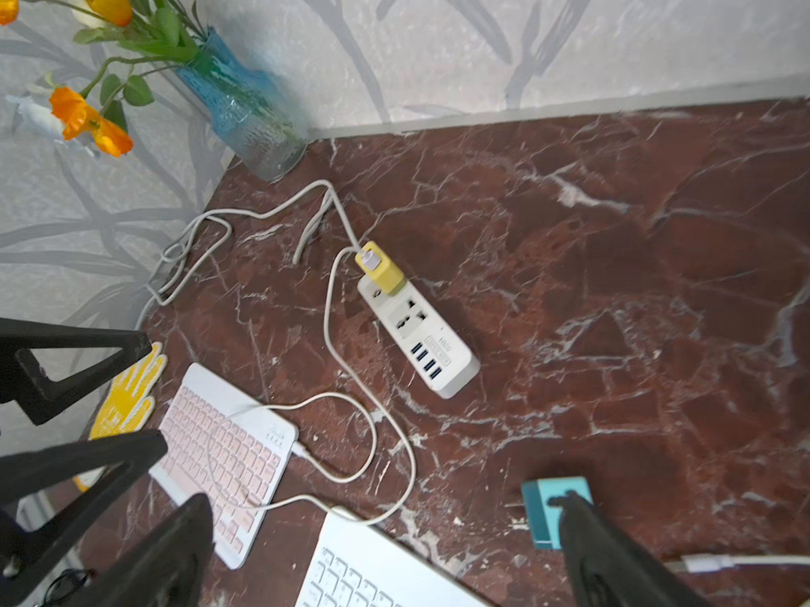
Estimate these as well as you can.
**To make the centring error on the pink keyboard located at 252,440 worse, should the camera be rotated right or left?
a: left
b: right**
b

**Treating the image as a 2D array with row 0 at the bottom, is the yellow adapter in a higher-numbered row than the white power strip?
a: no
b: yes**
b

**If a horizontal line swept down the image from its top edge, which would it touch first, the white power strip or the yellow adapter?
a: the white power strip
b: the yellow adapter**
b

